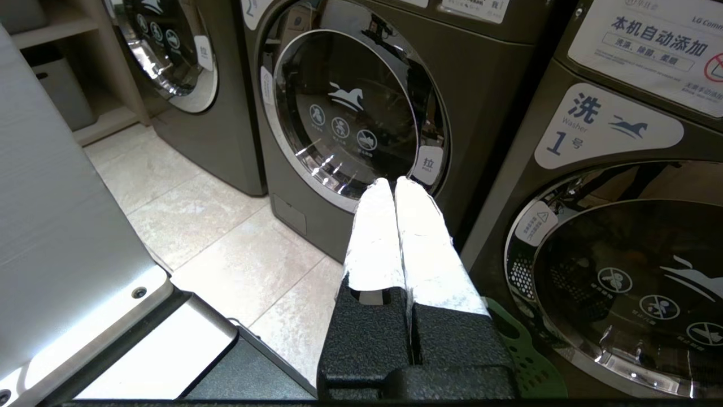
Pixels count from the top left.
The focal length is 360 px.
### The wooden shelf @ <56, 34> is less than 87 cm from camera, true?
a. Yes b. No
b.

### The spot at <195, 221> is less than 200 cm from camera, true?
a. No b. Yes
b.

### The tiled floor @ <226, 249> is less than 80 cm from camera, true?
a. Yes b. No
b.

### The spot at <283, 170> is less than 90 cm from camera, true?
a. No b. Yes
a.

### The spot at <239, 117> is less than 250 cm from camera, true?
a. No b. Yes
b.

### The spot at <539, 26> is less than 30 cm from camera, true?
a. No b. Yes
a.

